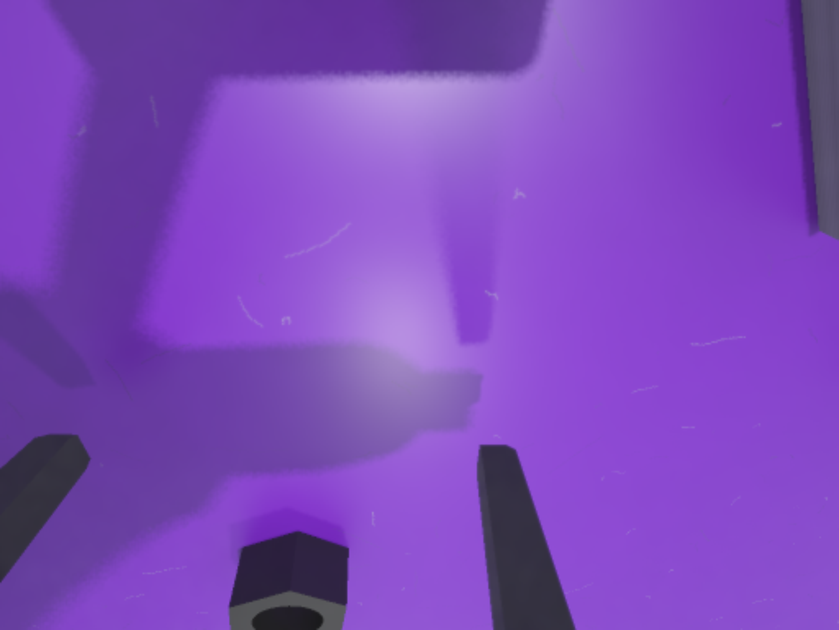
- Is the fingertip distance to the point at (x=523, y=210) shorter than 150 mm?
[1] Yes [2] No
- [1]
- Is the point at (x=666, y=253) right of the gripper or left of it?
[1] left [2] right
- [2]
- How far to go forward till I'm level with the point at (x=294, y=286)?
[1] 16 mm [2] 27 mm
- [1]
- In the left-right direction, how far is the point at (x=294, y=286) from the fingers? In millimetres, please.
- right 3 mm
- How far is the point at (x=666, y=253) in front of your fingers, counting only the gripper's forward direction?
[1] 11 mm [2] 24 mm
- [2]
